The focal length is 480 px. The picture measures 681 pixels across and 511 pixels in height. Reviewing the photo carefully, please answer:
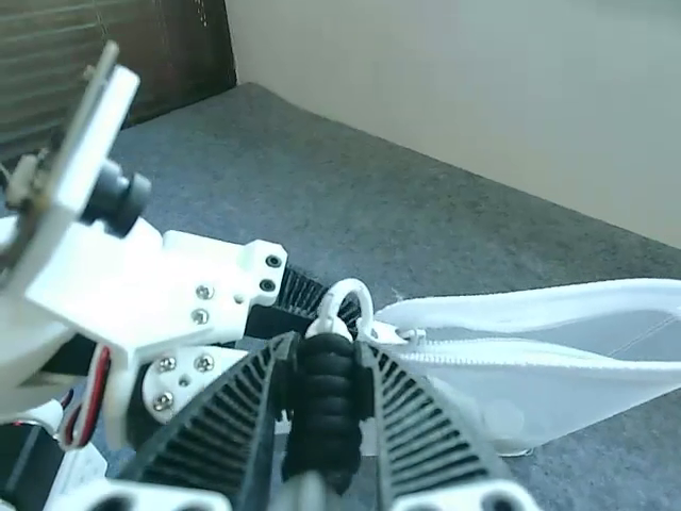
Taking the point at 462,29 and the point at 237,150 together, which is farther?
the point at 237,150

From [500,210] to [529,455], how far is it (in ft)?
0.960

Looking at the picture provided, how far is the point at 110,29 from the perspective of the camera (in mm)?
706

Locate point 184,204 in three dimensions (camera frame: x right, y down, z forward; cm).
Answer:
(-19.5, -5.9, 55.7)

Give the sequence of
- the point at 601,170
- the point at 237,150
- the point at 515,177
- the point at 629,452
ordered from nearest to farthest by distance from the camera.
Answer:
the point at 629,452, the point at 601,170, the point at 515,177, the point at 237,150

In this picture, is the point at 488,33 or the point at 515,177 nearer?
the point at 488,33

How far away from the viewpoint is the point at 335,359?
12.1 cm

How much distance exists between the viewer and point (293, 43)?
2.371 ft

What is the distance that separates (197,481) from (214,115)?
0.729 metres

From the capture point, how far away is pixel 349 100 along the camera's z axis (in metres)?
0.700

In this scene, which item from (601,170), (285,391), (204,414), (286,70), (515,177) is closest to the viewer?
(204,414)

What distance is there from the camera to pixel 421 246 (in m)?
0.499

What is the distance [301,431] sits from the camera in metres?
0.114

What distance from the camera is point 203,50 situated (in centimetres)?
81.8

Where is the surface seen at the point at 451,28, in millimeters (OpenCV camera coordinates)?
(112, -257, 544)

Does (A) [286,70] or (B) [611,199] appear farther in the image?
(A) [286,70]

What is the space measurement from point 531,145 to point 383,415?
516 mm

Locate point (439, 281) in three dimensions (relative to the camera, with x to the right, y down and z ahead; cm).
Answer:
(8.4, 2.5, 46.0)

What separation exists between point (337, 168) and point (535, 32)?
26.8 centimetres

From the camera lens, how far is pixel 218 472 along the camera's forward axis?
3.23 inches

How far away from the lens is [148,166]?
62.3cm

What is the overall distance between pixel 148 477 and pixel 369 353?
0.185 ft

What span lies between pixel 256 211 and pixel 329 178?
0.352 feet
